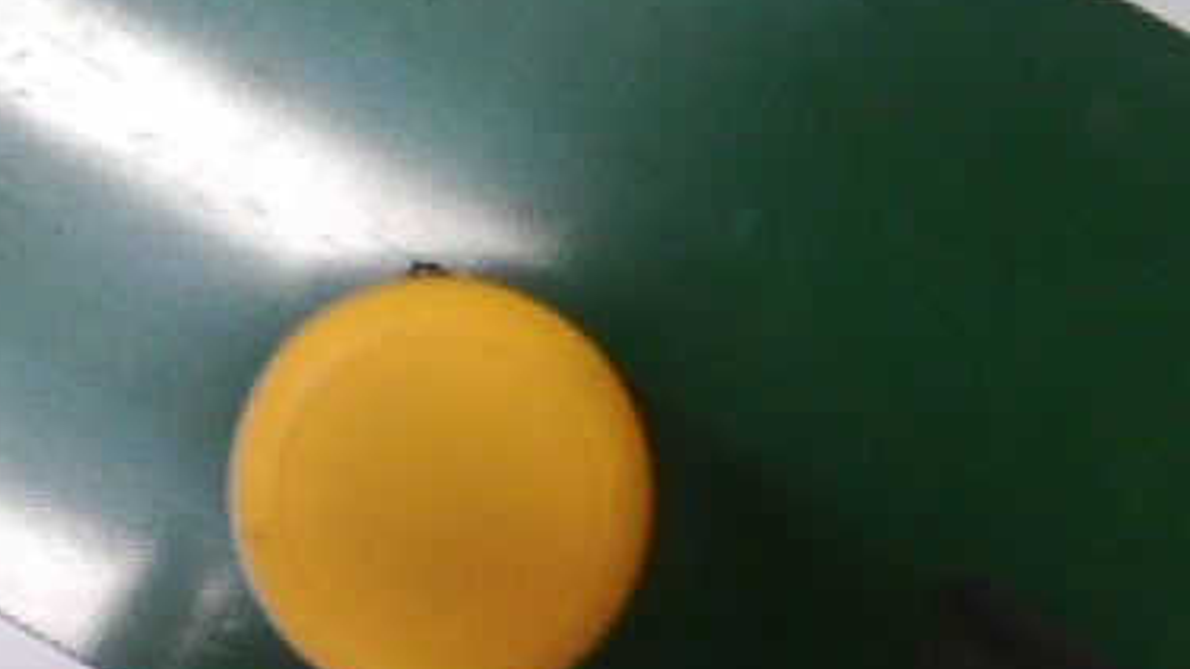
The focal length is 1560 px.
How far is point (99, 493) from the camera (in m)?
0.217
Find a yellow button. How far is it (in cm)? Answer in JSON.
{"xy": [439, 464], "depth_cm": 15.1}
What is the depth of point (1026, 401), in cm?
21.2
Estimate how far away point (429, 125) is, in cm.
21.7
